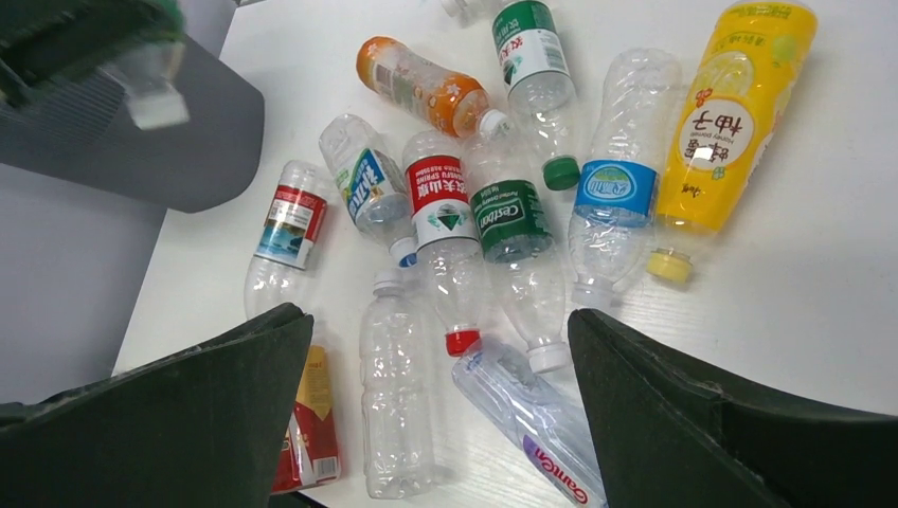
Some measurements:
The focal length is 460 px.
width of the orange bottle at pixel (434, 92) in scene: 5.6 cm
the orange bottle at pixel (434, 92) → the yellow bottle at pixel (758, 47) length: 27.7 cm
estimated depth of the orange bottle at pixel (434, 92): 46.8 cm
